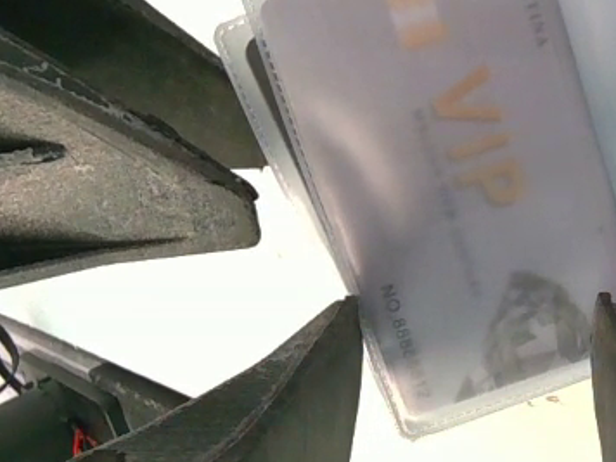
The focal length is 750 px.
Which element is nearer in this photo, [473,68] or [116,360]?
[473,68]

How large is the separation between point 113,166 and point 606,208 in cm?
9.1

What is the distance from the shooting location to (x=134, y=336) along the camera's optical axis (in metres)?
0.439

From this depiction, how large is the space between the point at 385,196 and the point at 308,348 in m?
0.036

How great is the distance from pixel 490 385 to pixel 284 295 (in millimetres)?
142

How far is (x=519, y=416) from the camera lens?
0.195 m

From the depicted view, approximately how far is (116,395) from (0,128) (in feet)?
1.266

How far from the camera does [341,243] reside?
14.1 centimetres

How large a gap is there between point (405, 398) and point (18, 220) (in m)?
0.078

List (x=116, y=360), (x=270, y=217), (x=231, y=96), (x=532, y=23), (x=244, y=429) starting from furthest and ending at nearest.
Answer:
1. (x=116, y=360)
2. (x=270, y=217)
3. (x=231, y=96)
4. (x=532, y=23)
5. (x=244, y=429)

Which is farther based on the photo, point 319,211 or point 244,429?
point 319,211

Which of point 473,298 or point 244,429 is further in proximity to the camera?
point 473,298

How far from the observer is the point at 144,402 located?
459mm

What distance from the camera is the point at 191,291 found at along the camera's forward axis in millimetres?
349

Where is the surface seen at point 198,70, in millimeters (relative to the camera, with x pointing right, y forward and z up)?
(-22, 164, 33)

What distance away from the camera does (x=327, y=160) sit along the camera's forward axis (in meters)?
0.138

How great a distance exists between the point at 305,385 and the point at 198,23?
0.178 m

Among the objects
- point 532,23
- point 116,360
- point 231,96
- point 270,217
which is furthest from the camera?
point 116,360

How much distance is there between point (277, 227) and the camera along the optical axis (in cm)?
26.3

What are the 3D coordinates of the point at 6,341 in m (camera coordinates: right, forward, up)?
(-0.224, 0.637, -0.085)

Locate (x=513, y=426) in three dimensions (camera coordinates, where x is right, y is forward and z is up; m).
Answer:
(0.056, 0.199, -0.054)

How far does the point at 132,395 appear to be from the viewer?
471mm

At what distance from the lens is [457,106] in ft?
0.448
